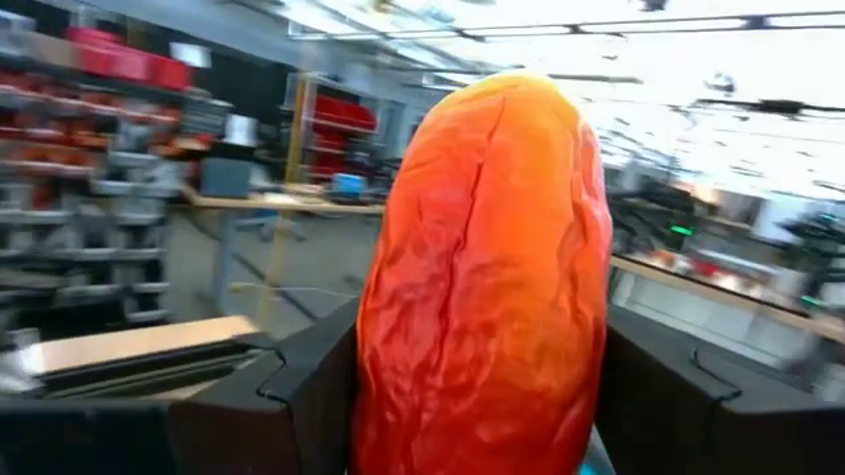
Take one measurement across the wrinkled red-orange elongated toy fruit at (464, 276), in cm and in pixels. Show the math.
Real size ≈ 4.7 cm
Edges: (371, 271), (605, 284)
Size in the image = √((605 - 371)² + (284 - 271)²) = 234 px
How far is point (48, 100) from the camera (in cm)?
163.3
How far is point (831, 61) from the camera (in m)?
3.165
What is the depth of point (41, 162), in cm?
166.9
